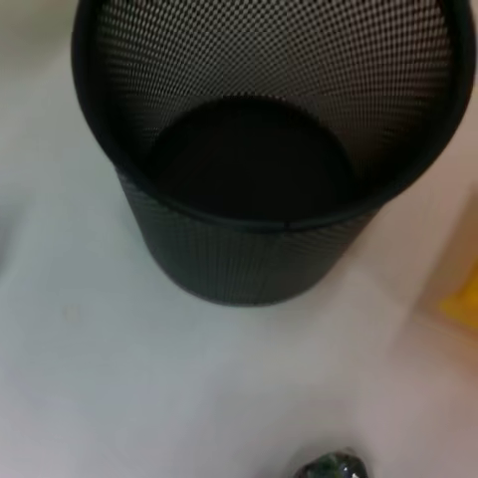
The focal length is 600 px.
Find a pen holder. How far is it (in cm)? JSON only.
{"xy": [270, 148], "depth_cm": 22.4}
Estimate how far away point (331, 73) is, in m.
0.19
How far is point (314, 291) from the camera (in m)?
0.21
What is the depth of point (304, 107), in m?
0.22
